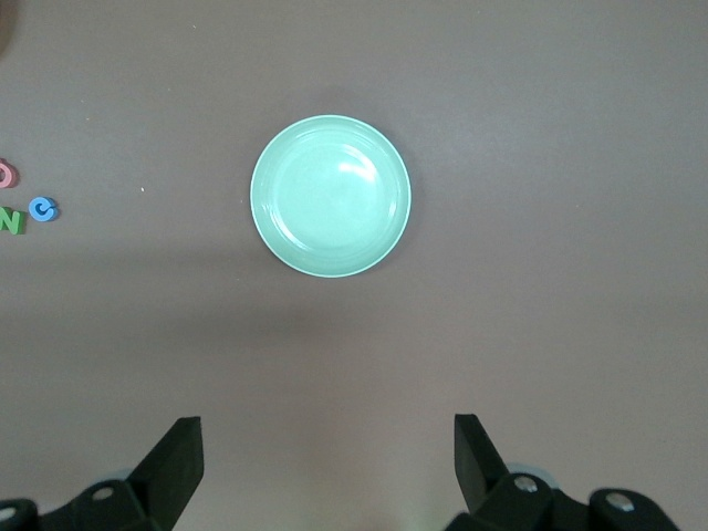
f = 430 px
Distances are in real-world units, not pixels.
* **distance pixel (x=264, y=321) to pixel (x=660, y=80):** 581 mm
* **distance camera to pixel (x=673, y=313):** 565 mm
* **pixel (x=257, y=69) camera range:** 523 mm
* **depth of pixel (x=660, y=80):** 512 mm
* **pixel (x=264, y=321) depth (from camera):** 583 mm
* **pixel (x=668, y=55) depth:** 507 mm
